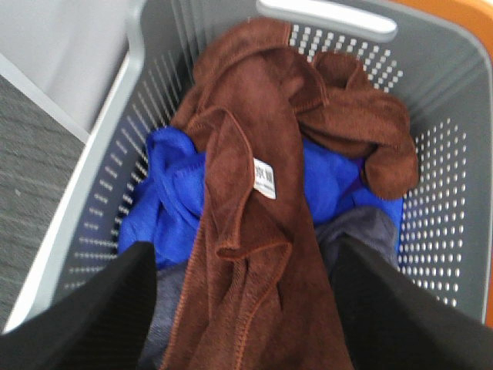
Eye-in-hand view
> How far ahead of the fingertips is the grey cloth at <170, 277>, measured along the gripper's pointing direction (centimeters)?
15.1 cm.
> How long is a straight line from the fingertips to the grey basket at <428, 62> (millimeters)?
276 mm.
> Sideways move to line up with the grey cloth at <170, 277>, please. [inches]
Left: 2.2 in.
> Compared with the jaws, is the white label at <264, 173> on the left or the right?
Right.
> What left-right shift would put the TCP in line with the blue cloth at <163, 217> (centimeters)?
Left: 6.7 cm.
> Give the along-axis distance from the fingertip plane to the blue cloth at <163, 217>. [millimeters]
188 mm.
